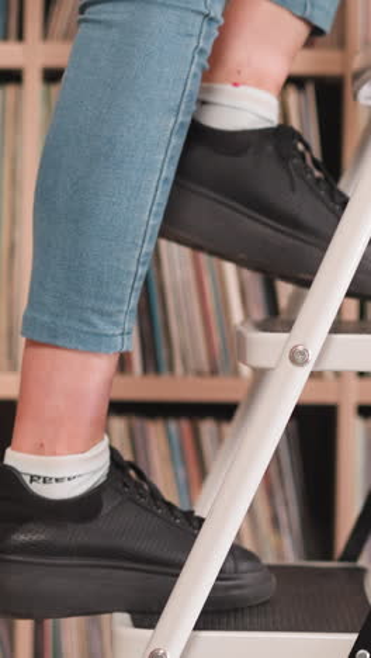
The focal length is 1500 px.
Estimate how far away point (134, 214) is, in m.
1.37
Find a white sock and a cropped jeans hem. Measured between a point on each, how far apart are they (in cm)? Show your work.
White sock: at (236, 107), depth ≈ 149.4 cm
Cropped jeans hem: at (73, 336), depth ≈ 137.6 cm
Gap in the image plane ≈ 27.5 cm
Depth gap = 149.4 − 137.6 = 11.8 cm
Straight-line distance = √(gap in the image plane² + depth gap²) = √(27.5² + 11.8²) = 29.9 cm
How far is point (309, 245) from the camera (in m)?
1.48
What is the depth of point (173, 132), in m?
1.38
